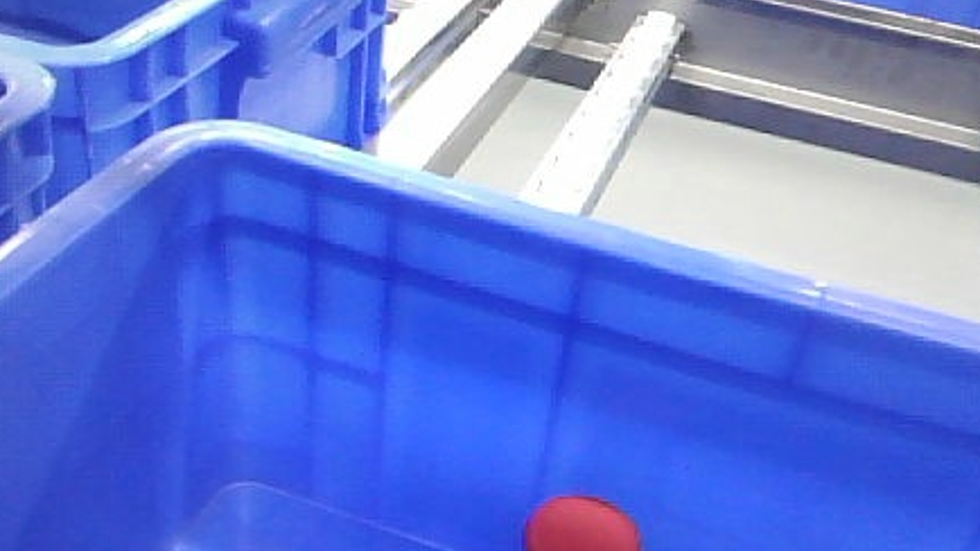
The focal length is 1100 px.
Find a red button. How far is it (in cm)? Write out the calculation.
Location: (581, 540)
Edge pixels: (527, 546), (640, 546)
Span in pixels = 640 − 527 = 113 px
Physical span ≈ 3.6 cm
Distance from the camera = focal length × physical span / span in pixels = 1100 × 3.6 / 113 = 35.0 cm
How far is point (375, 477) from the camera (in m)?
0.423
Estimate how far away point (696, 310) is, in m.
0.328
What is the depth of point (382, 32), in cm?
63.6
